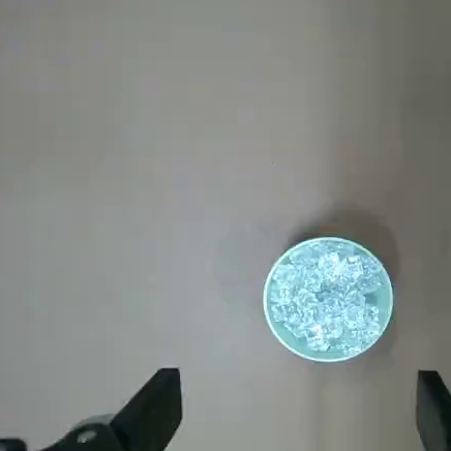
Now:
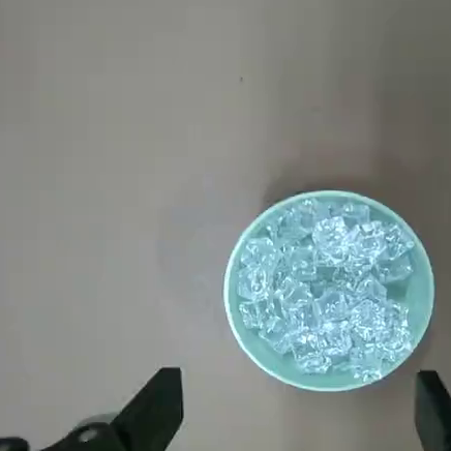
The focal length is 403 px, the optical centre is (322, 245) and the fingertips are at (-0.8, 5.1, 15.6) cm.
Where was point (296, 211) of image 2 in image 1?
[308, 249]
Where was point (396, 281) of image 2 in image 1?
[371, 292]
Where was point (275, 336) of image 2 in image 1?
[294, 326]
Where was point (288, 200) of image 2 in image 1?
[303, 242]
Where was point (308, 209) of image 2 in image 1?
[316, 247]
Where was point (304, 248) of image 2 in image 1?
[313, 271]
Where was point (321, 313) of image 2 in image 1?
[323, 312]
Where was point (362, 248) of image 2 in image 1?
[349, 272]
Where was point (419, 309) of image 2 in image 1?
[384, 310]
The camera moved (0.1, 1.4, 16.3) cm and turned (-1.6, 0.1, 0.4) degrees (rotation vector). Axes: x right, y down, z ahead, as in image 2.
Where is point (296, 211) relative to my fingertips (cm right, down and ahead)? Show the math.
Match in image 1: (308, 249)
Lens distortion: small
Corrected for the turn = (308, 249) rotated by (1.6, -0.1, -0.4) degrees = (307, 238)
Disparity in y = 238 - 211 = 27 px
Pixels from centre = 238 - 245 = -7 px
Depth = (focal length · move down - pixels from centre · move ahead) / disparity = (403 · 1.4 - (-7) · 16.3) / 27 = (564.2 - (-114.1)) / 27 = 678.3 / 27 = 25.1 cm
Right of the camera = (x - centre x) · depth / focal length = (296 - 322) · 25.1 / 403 = -1.6 cm
Down from the camera = (y - centre y) · depth / focal length = (211 - 245) · 25.1 / 403 = -2.1 cm
From the fingertips = (right, down, depth) - fingertips = (-1.6, -2.1, 25.1) - (-0.8, 5.1, 15.6) = (-0.8, -7.2, 9.5) cm
Between the fingers? no
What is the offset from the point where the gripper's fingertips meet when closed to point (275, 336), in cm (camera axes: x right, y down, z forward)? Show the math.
Match in image 1: (294, 326)
Lens distortion: small
Corrected for the turn = (294, 326) rotated by (1.6, -0.1, -0.4) degrees = (294, 315)
Disparity in y = 315 - 336 = -21 px
Pixels from centre = 315 - 245 = 70 px
Depth = (focal length · move down - pixels from centre · move ahead) / disparity = (403 · 1.4 - 70 · 16.3) / (-21) = (564.2 - 1141) / (-21) = -576.8 / (-21) = 27.5 cm
Right of the camera = (x - centre x) · depth / focal length = (275 - 322) · 27.5 / 403 = -3.2 cm
Down from the camera = (y - centre y) · depth / focal length = (336 - 245) · 27.5 / 403 = 6.2 cm
From the fingertips = (right, down, depth) - fingertips = (-3.2, 6.2, 27.5) - (-0.8, 5.1, 15.6) = (-2.4, 1.1, 11.9) cm
Between the fingers? no
